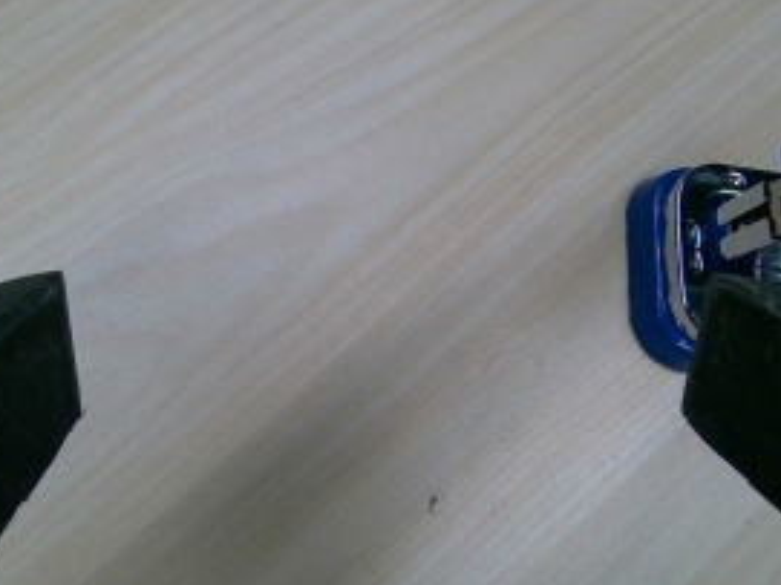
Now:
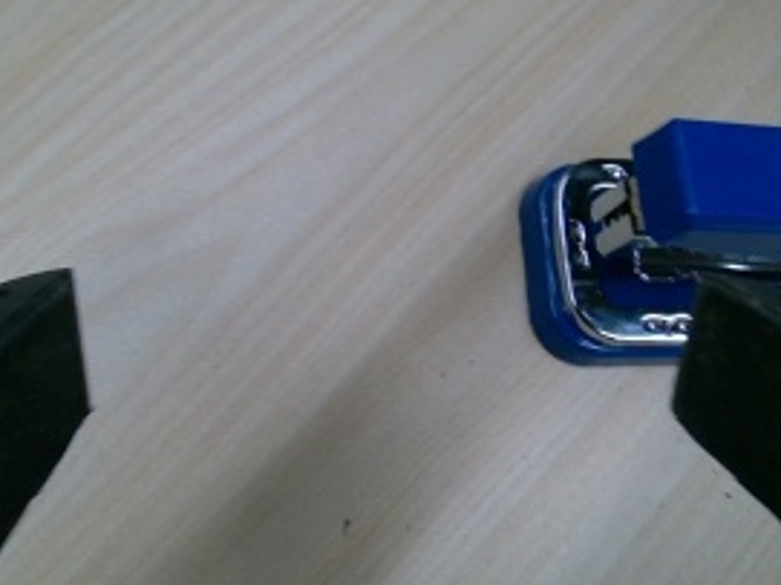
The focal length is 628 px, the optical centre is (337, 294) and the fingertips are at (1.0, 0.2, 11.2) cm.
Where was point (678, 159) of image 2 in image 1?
out of view
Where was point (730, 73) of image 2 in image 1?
out of view
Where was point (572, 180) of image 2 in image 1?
[689, 183]
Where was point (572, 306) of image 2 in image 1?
[682, 309]
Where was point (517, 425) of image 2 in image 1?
[610, 422]
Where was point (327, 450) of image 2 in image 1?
[418, 425]
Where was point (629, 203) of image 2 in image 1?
[768, 206]
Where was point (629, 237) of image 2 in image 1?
[766, 241]
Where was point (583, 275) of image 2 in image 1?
[694, 279]
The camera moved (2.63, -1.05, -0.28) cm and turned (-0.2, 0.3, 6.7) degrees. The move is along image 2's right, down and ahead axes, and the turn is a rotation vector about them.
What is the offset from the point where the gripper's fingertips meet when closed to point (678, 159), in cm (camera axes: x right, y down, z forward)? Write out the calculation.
In image 1: out of view, so can't triangulate
Depth by eye ≈ 12.5 cm
Right of the camera = (x − centre x) × depth / focal length = (678 − 337) × 12.5 / 628 = 6.8 cm
Down from the camera = (y − centre y) × depth / focal length = (159 − 294) × 12.5 / 628 = -2.7 cm
Offset = (right, down, depth) − fingertips = (6.8, -2.7, 12.5) − (1.0, 0.2, 11.2) = (5.8, -2.9, 1.3) cm
Between the fingers? no
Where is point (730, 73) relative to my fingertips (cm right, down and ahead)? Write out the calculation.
In image 1: out of view, so can't triangulate
Depth by eye ≈ 20.7 cm
Right of the camera ≈ 13.1 cm
Down from the camera ≈ -7.4 cm
Offset = (right, down, depth) − fingertips = (13.1, -7.4, 20.7) − (1.0, 0.2, 11.2) = (12.1, -7.6, 9.5) cm
Between the fingers? no
